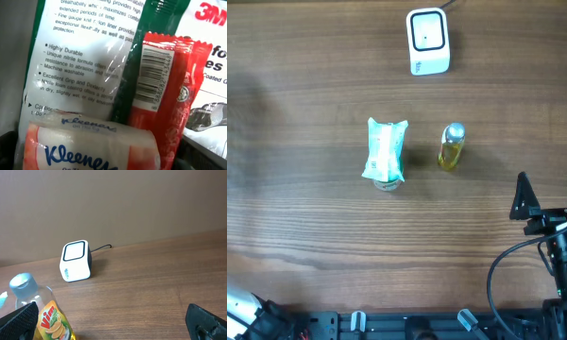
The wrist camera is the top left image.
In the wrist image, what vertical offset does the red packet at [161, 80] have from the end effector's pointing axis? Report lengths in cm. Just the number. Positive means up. 4.4
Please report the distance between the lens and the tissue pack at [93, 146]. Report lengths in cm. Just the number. 5.7
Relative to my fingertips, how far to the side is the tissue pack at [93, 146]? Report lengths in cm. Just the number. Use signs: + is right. 0.1
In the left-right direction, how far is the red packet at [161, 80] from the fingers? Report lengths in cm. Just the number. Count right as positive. 3.1
